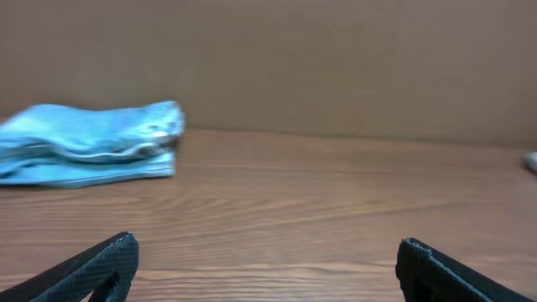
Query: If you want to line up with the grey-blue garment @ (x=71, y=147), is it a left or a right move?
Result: Left, no doubt.
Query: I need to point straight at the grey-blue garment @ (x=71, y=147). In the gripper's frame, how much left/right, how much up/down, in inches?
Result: You'd move 11.2 inches to the left and 3.6 inches down.
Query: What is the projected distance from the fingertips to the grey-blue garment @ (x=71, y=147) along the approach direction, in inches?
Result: About 10.9 inches, forward only.
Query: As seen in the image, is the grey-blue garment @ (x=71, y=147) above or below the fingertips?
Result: The grey-blue garment @ (x=71, y=147) appears above the fingertips in the image.
